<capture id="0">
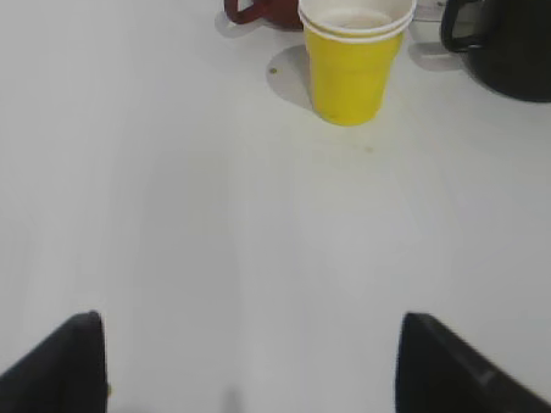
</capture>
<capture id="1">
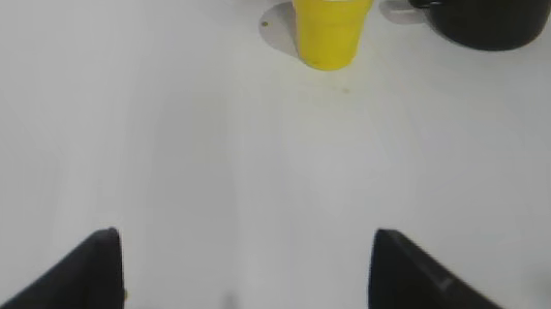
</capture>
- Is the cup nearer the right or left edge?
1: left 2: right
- 2
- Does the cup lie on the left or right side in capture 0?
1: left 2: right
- 2
